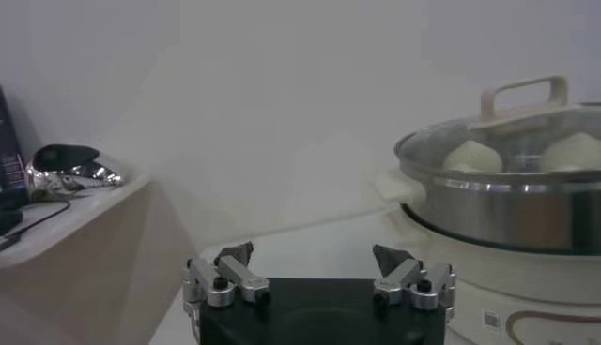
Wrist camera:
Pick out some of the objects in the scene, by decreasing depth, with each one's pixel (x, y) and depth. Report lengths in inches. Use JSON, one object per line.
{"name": "black monitor", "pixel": [13, 192], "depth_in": 25.6}
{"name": "glass pot lid", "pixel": [555, 137], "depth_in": 17.2}
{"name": "black cable", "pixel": [8, 240], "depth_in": 16.7}
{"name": "white electric steamer pot", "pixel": [529, 229], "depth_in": 10.2}

